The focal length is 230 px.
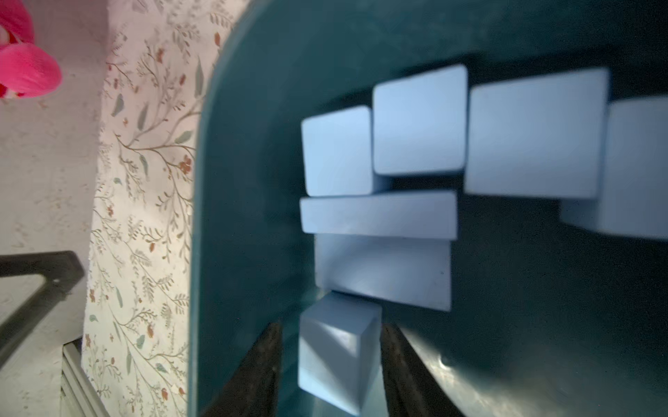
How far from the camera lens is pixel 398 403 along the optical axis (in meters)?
0.077

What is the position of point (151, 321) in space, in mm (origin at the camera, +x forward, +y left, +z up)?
(237, 184, -111)

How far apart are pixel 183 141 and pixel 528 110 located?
231 millimetres

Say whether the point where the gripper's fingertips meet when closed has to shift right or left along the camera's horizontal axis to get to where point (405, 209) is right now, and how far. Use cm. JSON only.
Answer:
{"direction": "right", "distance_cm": 2.6}

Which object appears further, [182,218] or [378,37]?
[182,218]

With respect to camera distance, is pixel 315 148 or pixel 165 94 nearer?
pixel 315 148

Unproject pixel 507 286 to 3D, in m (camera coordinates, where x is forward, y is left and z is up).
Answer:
(0.093, -0.070, -0.031)

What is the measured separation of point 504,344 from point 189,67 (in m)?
0.270

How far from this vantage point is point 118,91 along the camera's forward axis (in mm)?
264

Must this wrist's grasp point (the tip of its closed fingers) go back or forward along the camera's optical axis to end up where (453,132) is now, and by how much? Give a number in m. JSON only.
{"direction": "back", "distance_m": 0.023}

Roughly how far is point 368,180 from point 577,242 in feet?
0.253

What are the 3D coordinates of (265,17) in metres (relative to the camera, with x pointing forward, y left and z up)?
(0.068, 0.020, 0.051)

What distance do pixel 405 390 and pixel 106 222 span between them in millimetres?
370

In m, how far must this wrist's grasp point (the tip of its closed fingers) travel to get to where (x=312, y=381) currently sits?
0.022

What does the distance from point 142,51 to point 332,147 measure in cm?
27.0

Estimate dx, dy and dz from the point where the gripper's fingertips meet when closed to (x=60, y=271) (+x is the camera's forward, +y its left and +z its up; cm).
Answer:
(2.1, 13.6, 1.9)

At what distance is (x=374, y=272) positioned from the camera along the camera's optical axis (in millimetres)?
97

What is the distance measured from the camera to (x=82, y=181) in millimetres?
343

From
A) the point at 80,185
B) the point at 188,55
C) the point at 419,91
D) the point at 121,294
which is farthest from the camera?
the point at 80,185

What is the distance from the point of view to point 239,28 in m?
0.071

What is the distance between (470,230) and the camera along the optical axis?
9.8 cm

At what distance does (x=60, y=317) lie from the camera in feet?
1.198

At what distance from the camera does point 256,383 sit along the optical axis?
65 mm

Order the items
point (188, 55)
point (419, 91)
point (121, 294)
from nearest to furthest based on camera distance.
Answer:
point (419, 91)
point (188, 55)
point (121, 294)

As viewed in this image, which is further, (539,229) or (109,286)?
(109,286)

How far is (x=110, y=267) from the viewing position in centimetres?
28.3

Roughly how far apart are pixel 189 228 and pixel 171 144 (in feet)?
0.244
